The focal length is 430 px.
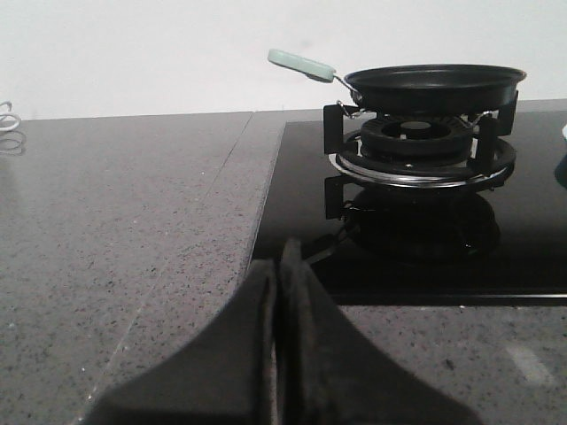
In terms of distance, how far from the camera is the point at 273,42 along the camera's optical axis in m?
0.69

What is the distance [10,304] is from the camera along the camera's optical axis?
273 millimetres

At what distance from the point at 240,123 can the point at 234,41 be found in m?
0.14

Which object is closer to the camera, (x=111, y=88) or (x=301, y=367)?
(x=301, y=367)

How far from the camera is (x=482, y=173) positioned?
14.97 inches

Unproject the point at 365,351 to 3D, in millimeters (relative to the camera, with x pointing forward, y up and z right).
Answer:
(75, -27, 14)

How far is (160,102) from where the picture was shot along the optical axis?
0.73 meters

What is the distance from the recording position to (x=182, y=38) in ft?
2.26

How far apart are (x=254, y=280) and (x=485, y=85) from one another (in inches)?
12.25

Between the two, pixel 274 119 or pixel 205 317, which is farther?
pixel 274 119

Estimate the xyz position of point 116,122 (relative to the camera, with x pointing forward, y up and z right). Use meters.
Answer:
(0.706, 0.114, -0.271)

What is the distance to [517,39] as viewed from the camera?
2.180 ft

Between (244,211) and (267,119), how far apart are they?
1.062 ft

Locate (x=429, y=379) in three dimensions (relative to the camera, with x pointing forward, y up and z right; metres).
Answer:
(0.200, -0.085, 0.066)

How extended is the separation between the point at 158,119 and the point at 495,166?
0.52 m

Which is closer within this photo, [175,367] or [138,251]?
[175,367]

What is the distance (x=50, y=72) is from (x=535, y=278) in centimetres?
74.5

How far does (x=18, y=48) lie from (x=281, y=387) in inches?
31.16

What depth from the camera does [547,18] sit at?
650 mm

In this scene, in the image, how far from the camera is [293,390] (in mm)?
79

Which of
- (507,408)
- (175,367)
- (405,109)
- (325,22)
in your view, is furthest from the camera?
(325,22)

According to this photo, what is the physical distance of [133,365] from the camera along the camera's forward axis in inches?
8.62

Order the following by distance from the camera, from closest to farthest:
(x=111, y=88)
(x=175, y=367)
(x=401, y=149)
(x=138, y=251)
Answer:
(x=175, y=367)
(x=138, y=251)
(x=401, y=149)
(x=111, y=88)
